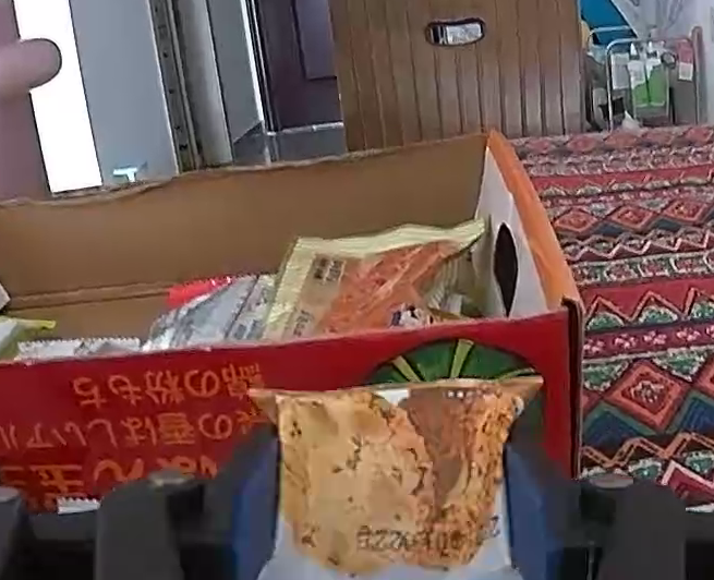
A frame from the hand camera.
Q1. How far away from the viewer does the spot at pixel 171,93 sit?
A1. I'd estimate 359 centimeters.

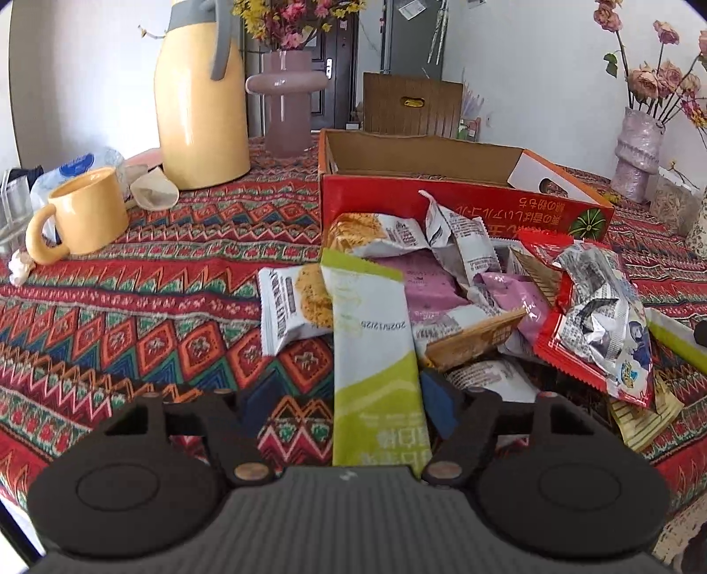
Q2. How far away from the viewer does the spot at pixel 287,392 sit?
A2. I'd estimate 17 centimeters.

